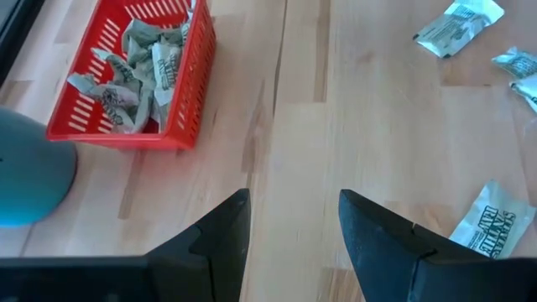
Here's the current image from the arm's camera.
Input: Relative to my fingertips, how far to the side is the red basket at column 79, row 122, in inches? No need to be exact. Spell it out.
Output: left seven inches
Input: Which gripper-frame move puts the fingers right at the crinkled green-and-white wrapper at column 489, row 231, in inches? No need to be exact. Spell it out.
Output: right five inches; down two inches; forward two inches
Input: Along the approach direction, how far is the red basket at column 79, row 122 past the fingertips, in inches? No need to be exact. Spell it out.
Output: five inches
